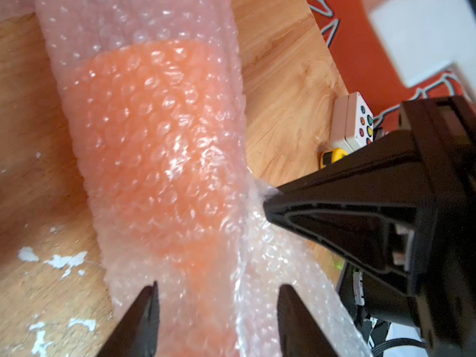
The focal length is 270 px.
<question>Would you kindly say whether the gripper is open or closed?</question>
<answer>It is open</answer>
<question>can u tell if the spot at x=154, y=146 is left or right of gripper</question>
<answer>left</answer>
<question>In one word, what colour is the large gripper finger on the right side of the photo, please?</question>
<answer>Black</answer>
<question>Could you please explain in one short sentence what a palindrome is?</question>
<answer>A palindrome is a word or phrase that reads the same forwards and backwards.</answer>
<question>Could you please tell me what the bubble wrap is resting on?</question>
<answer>A wooden surface</answer>
